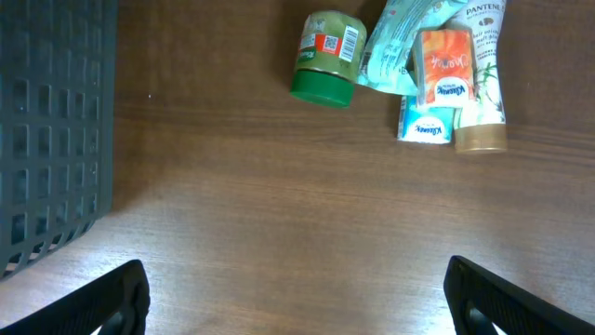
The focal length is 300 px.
the green jar offset above or below gripper aim (wrist camera) = 5.9 centimeters up.
lateral correction for the green jar = Right.
the tube located at x=480, y=120 side relative to gripper (left/right) = Right.
